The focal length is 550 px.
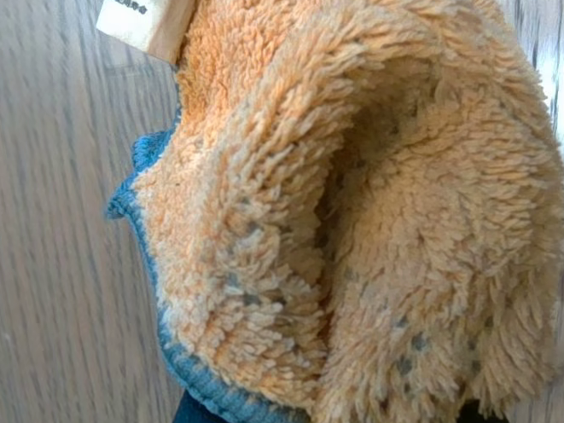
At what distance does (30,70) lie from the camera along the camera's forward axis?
0.256 meters

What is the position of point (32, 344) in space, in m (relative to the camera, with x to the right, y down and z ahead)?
(-0.135, 0.071, 0.289)

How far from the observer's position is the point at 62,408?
0.293 metres

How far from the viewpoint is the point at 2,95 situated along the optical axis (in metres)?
0.263

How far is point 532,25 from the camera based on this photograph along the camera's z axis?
0.198 meters

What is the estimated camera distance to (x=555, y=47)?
19.8 cm

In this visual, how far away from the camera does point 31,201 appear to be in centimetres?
27.0

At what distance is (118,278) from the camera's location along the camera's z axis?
26.6 cm

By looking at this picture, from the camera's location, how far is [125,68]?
9.58 inches

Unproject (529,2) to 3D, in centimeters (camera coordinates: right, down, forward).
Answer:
(8.6, -7.3, 19.7)

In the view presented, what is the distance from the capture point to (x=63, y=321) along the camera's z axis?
0.919 feet

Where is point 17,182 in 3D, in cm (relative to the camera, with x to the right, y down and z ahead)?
(-13.2, -1.4, 27.1)
